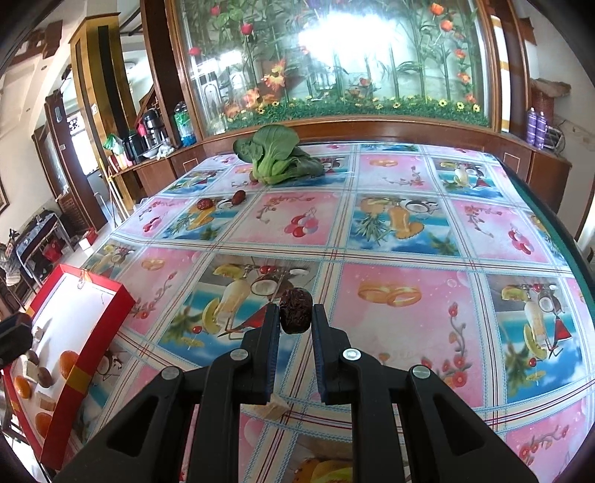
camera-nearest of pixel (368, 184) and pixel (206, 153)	Pixel (368, 184).
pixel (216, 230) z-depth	30.2 cm.
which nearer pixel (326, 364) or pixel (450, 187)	Pixel (326, 364).
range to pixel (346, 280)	19.6 cm.
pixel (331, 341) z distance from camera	8.8 cm.
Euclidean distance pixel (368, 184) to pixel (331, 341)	30.0 cm.
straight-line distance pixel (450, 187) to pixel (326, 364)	35.4 cm.
